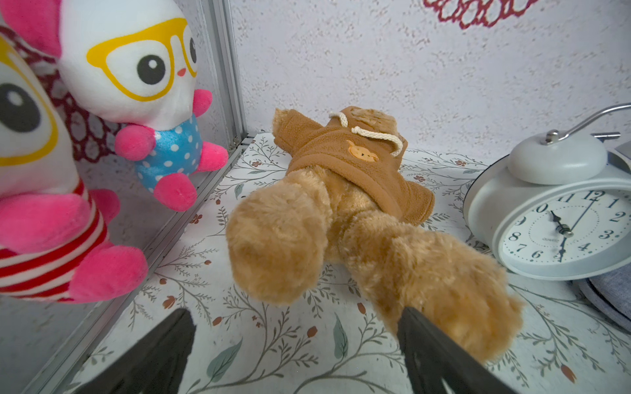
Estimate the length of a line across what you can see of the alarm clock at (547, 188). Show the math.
Actual size ≈ 12.1 cm
Edge pixels: (547, 133), (547, 279)
Size in the image = 279 − 133 = 146 px
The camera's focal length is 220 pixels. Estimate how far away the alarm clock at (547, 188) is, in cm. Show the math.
Depth = focal length × actual size / size in the image = 220 × 12.1 / 146 = 18.2 cm
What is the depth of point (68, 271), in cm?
14.1
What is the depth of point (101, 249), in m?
0.157
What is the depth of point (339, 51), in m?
0.361
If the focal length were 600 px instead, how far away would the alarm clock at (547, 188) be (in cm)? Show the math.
Depth = focal length × actual size / size in the image = 600 × 12.1 / 146 = 49.7 cm
